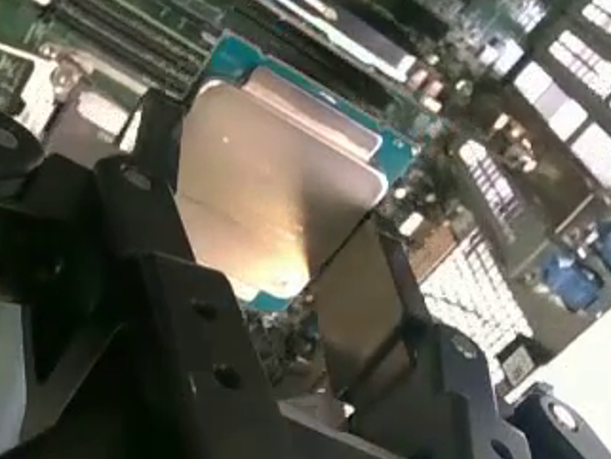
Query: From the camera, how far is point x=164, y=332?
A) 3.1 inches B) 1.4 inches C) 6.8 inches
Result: A) 3.1 inches
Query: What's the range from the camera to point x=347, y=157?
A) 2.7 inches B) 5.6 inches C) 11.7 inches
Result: B) 5.6 inches
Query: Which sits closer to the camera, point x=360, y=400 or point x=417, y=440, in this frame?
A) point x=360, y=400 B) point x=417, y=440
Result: B) point x=417, y=440
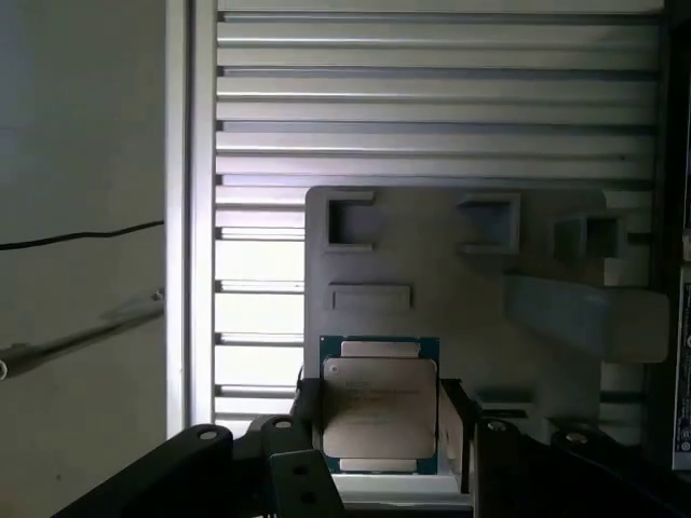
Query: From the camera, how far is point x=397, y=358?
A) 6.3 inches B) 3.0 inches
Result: A) 6.3 inches
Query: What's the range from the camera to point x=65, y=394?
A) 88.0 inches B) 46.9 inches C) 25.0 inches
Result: B) 46.9 inches
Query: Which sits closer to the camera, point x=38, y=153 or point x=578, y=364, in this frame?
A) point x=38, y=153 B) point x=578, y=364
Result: B) point x=578, y=364
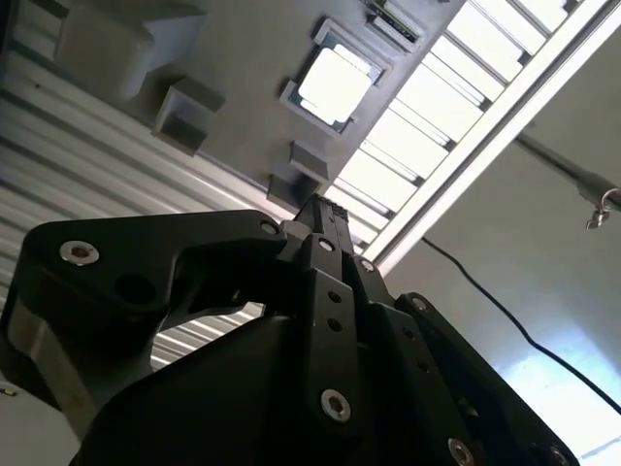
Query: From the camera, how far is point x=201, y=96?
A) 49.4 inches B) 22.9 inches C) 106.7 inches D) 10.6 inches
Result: D) 10.6 inches
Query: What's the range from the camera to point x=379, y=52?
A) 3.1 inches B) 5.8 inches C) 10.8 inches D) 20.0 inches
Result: C) 10.8 inches
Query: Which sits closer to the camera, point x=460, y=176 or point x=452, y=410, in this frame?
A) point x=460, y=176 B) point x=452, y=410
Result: B) point x=452, y=410
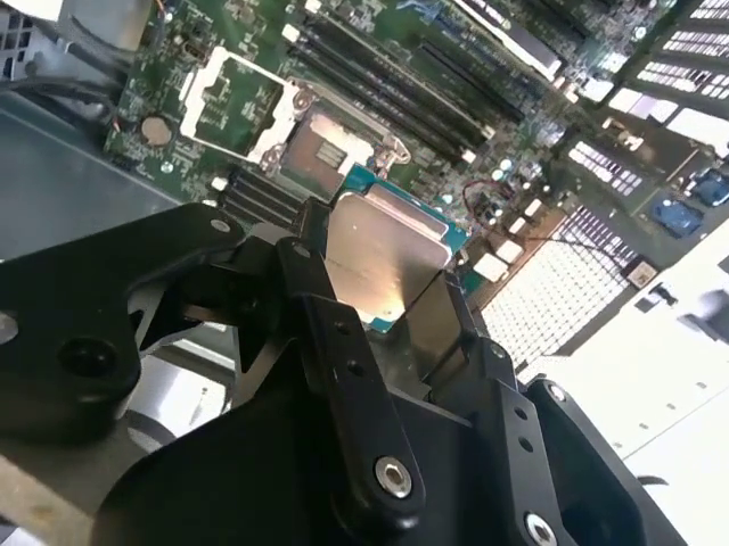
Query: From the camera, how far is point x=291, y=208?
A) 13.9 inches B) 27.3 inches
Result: A) 13.9 inches
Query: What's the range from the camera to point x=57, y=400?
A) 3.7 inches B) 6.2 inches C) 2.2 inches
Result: C) 2.2 inches
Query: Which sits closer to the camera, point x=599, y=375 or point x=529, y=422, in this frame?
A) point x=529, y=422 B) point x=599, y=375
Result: A) point x=529, y=422
